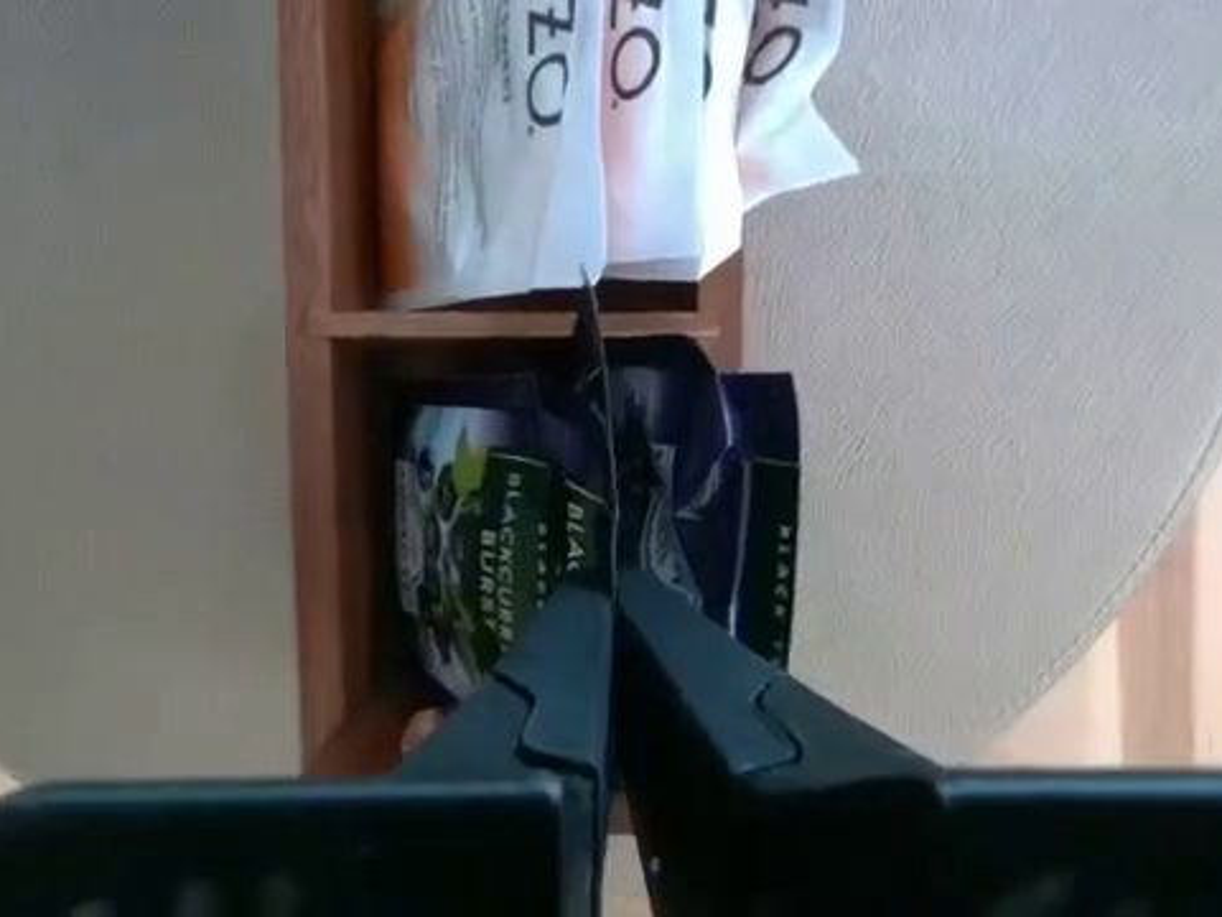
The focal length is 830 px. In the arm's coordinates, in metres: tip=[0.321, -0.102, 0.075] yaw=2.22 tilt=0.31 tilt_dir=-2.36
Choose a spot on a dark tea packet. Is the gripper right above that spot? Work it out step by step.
Dark tea packet: at (759, 393)
Where the gripper would land: (598, 523)
Gap right in the picture ~ 0.021 m
Gap up in the picture ~ 0.027 m
Picture right, in the arm's axes = (cos(yaw), sin(yaw)) = (cos(2.22), sin(2.22)) = (-0.605, 0.797)
Picture up, in the arm's axes = (-sin(yaw), cos(yaw)) = (-0.797, -0.605)
Move = gap right * picture right + gap up * picture up = 0.021 * (-0.605, 0.797) + 0.027 * (-0.797, -0.605) = (-0.034, 0.000) m
Goal = tip + move = (0.321, -0.102) + (-0.034, 0.000) = (0.287, -0.102) m
Length of the move = sqrt((-0.034)**2 + 0.000**2) = 0.034 m
Lined up (within 0.02 m)? 0.034 >= 0.02, so no
